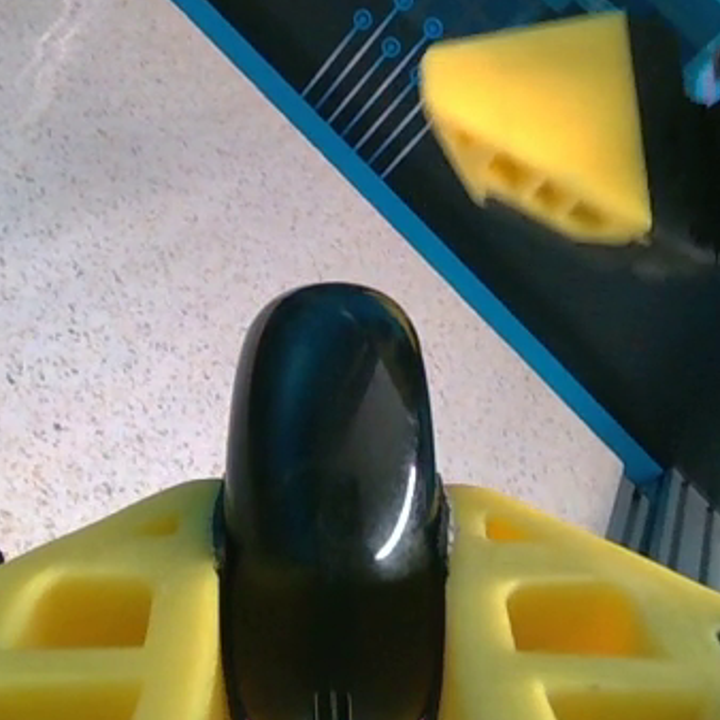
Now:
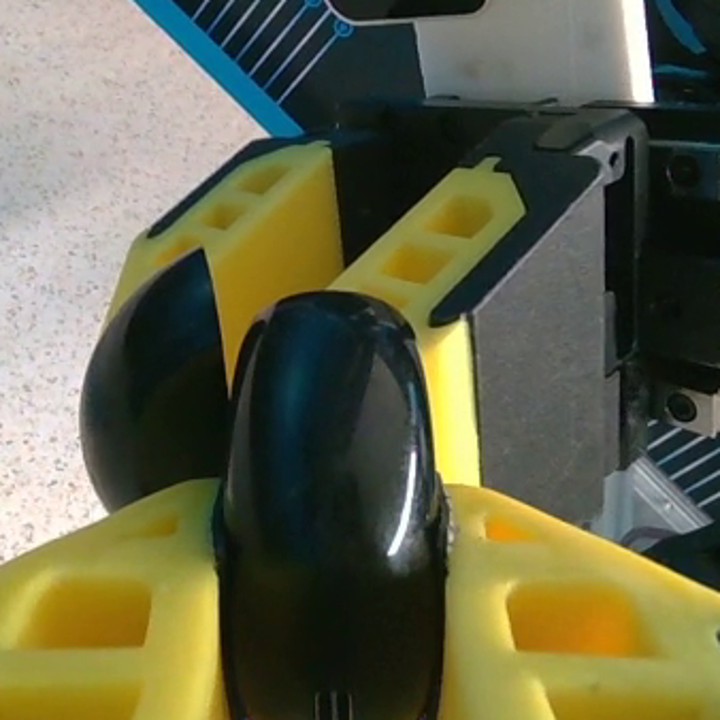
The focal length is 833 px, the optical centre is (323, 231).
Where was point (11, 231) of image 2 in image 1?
[130, 288]
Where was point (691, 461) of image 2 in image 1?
out of view
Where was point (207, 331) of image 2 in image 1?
moved
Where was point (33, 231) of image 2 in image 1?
[150, 289]
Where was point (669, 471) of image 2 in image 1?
out of view
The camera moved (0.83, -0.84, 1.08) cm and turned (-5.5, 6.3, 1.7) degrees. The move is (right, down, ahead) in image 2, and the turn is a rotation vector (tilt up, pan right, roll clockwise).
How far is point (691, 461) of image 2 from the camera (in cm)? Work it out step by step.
Same point in image 1: out of view, so can't triangulate
Estimated depth ≈ 74.5 cm
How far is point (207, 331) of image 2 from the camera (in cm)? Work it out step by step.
Same point in image 1: it moved, so can't triangulate
Estimated depth ≈ 10.8 cm
